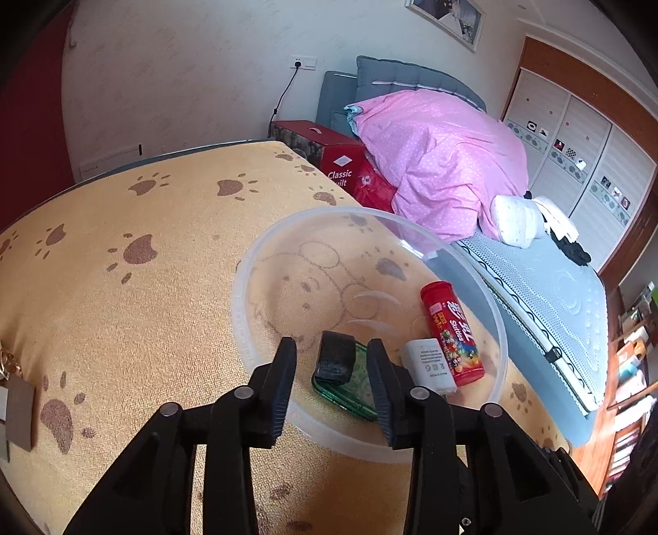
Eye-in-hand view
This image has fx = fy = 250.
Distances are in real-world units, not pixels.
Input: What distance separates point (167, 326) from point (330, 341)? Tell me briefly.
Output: The distance of point (167, 326) from point (330, 341) is about 12.2 cm.
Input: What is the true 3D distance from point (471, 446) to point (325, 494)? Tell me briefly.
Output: Point (471, 446) and point (325, 494) are 10.0 cm apart.
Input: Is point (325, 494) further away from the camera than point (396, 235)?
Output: No
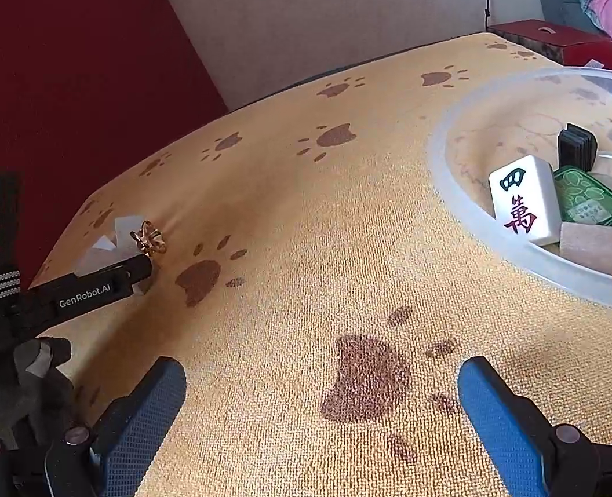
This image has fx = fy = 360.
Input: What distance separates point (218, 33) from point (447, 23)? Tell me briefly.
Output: The distance of point (218, 33) from point (447, 23) is about 98.9 cm.
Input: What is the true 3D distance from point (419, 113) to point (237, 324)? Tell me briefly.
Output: Point (419, 113) and point (237, 324) are 23.6 cm apart.
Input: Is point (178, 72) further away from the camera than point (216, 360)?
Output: Yes
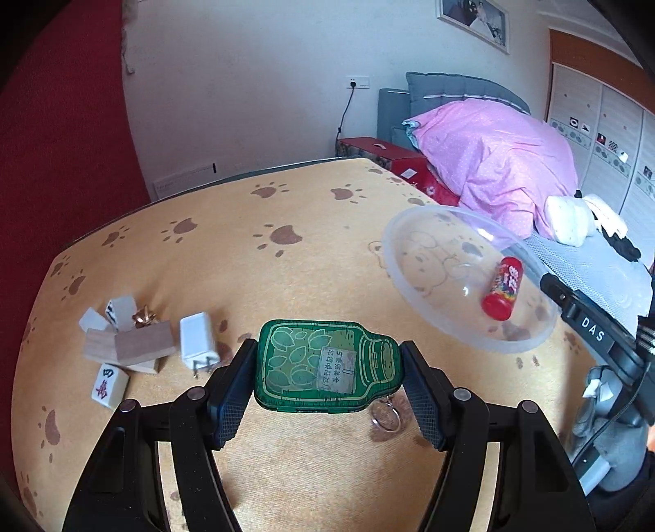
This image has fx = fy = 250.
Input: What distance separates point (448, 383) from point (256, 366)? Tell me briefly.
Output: The distance of point (448, 383) from point (256, 366) is about 7.8 cm.
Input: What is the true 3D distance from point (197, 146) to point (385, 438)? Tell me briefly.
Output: Point (197, 146) and point (385, 438) are 156.1 cm apart.
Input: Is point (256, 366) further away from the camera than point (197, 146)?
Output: No
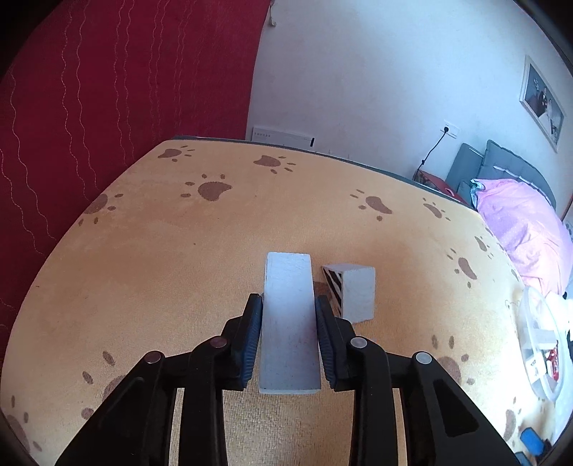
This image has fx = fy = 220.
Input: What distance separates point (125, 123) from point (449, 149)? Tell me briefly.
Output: The distance of point (125, 123) from point (449, 149) is about 183.4 cm.
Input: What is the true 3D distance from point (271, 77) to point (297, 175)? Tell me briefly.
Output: Point (271, 77) and point (297, 175) are 119.6 cm apart.
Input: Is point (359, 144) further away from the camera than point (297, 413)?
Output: Yes
